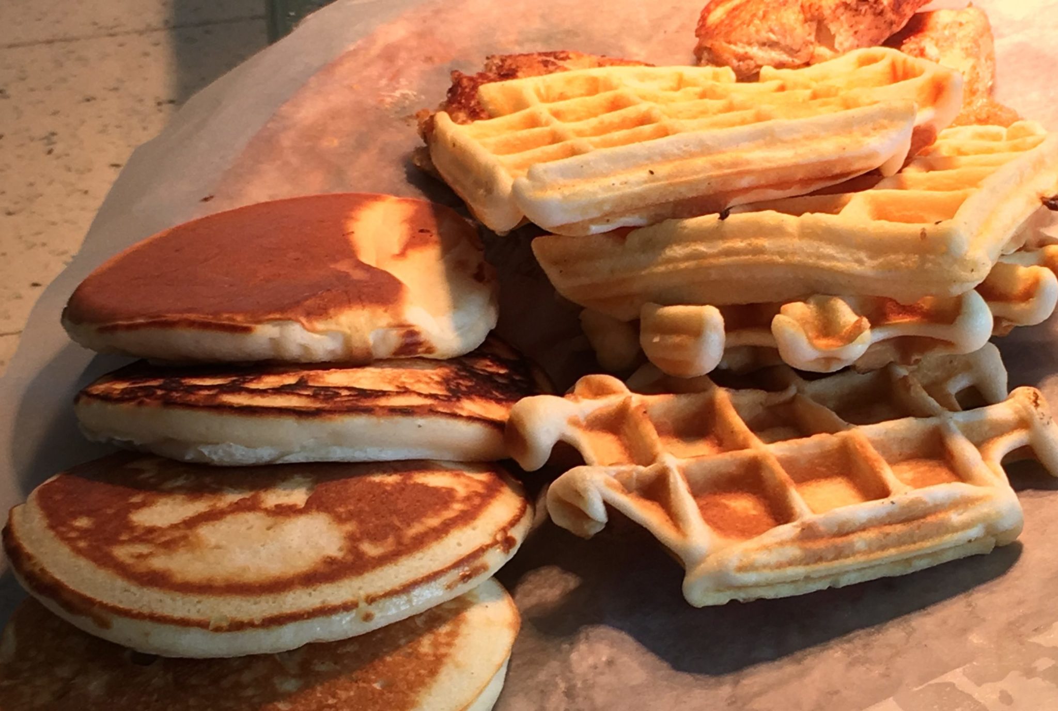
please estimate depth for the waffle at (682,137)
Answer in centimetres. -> 30.1
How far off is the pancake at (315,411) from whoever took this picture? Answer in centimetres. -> 27.8
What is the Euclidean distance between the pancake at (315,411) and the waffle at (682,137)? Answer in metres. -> 0.099
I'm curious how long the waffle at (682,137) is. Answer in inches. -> 4.7
